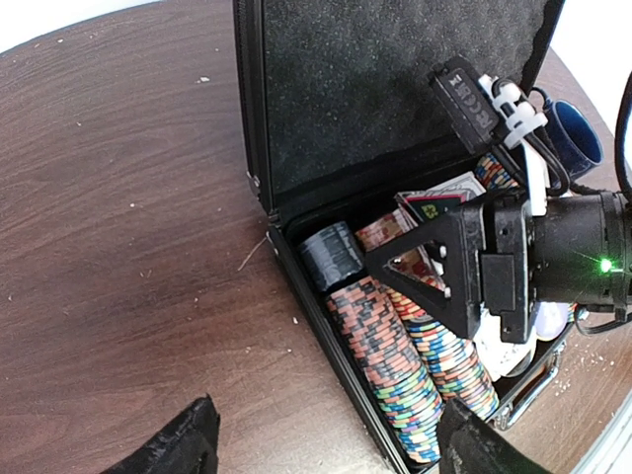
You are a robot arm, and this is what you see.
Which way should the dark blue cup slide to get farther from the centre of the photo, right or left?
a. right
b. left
a

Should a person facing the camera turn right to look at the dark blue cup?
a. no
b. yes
a

